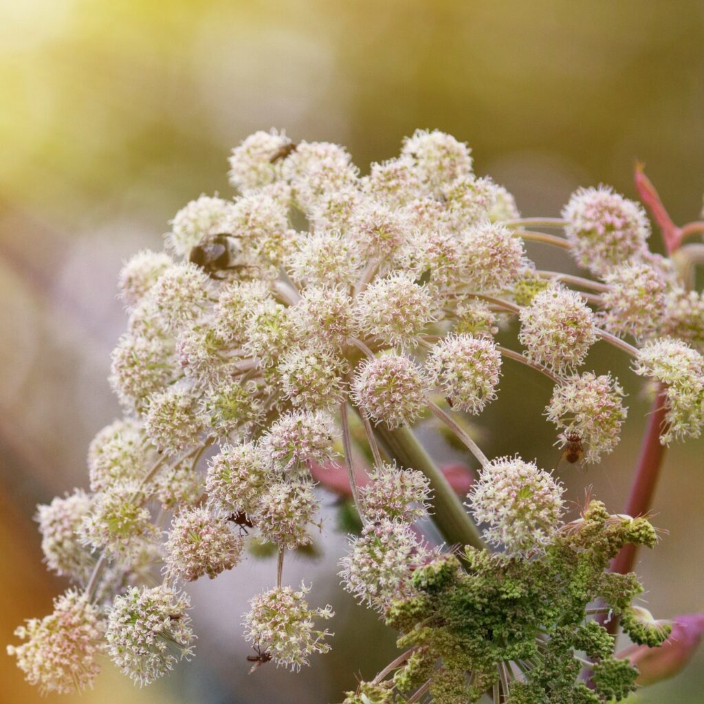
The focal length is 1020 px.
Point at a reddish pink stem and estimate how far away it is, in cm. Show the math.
Location: (643, 478)
Edge pixels: (622, 573), (663, 391)
Apparent size = sqrt((663 - 622)^2 + (573 - 391)^2) = 187 px
Real size ≈ 4.2 cm
Depth = focal length * real size / apparent size = 1020 * 4.2 / 187 = 22.9 cm
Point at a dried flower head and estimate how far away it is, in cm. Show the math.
Location: (287, 625)
Edge pixels: (251, 601), (326, 652)
Apparent size = sqrt((326 - 251)^2 + (652 - 601)^2) = 91 px
Real size ≈ 1.7 cm
Depth = focal length * real size / apparent size = 1020 * 1.7 / 91 = 19.1 cm
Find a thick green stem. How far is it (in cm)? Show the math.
Location: (438, 485)
Edge pixels: (382, 423), (479, 548)
Apparent size = sqrt((479 - 382)^2 + (548 - 423)^2) = 158 px
Real size ≈ 3.3 cm
Depth = focal length * real size / apparent size = 1020 * 3.3 / 158 = 21.3 cm
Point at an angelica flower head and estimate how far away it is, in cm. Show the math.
Location: (149, 632)
Edge pixels: (133, 679), (164, 586)
Apparent size = sqrt((164 - 133)^2 + (679 - 586)^2) = 98 px
Real size ≈ 1.9 cm
Depth = focal length * real size / apparent size = 1020 * 1.9 / 98 = 19.8 cm
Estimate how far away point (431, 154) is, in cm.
22.4
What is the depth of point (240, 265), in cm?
21.3
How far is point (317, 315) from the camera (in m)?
0.194
